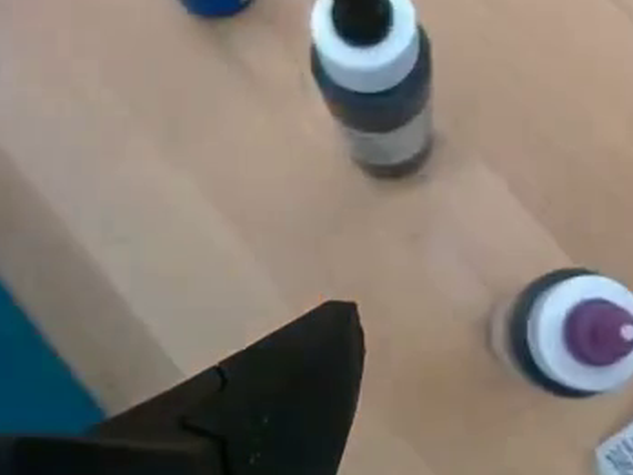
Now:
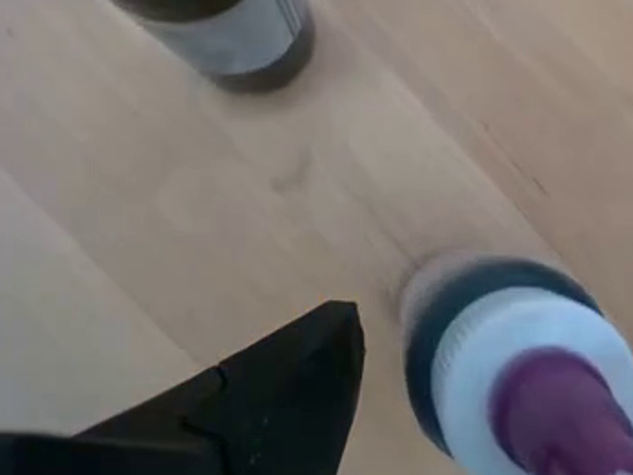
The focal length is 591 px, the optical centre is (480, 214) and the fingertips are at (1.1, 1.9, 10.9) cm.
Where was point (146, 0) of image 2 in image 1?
[360, 121]
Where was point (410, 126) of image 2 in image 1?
[496, 201]
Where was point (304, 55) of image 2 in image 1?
[427, 153]
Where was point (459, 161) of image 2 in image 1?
[529, 225]
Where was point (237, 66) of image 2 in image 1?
[393, 159]
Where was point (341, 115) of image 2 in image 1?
[448, 193]
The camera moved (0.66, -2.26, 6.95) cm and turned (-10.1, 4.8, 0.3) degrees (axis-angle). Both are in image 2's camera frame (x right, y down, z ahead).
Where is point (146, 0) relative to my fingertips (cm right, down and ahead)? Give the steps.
In image 1: (360, 121)
Lens distortion: small
Without the rotation = (360, 121) rotated by (10.1, -4.8, -0.3) degrees = (300, 7)
Disparity in x = 300 - 146 = 154 px
Pixels from centre = 300 - 480 = -180 px
Depth = (focal length * move right - pixels from centre * move ahead) / disparity = (591 * 0.66 - (-180) * 6.95) / 154 = (390.06 - (-1251)) / 154 = 1641.06 / 154 = 10.7 cm
Right of the camera = (x - centre x) * depth / focal length = (146 - 480) * 10.7 / 591 = -6.0 cm
Down from the camera = (y - centre y) * depth / focal length = (0 - 214) * 10.7 / 591 = -3.9 cm
From the fingertips = (right, down, depth) - fingertips = (-6.0, -3.9, 10.7) - (1.1, 1.9, 10.9) = (-7.1, -5.8, -0.2) cm
Between the fingers? no
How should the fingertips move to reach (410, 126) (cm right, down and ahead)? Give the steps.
In image 1: (496, 201)
Lens distortion: small
Without the rotation = (496, 201) rotated by (10.1, -4.8, -0.3) degrees = (446, 95)
Disparity in x = 446 - 410 = 36 px
Pixels from centre = 446 - 480 = -34 px
Depth = (focal length * move right - pixels from centre * move ahead) / disparity = (591 * 0.66 - (-34) * 6.95) / 36 = (390.06 - (-236.3)) / 36 = 626.36 / 36 = 17.4 cm
Right of the camera = (x - centre x) * depth / focal length = (410 - 480) * 17.4 / 591 = -2.1 cm
Down from the camera = (y - centre y) * depth / focal length = (126 - 214) * 17.4 / 591 = -2.6 cm
From the fingertips = (right, down, depth) - fingertips = (-2.1, -2.6, 17.4) - (1.1, 1.9, 10.9) = (-3.2, -4.5, 6.5) cm
Between the fingers? no
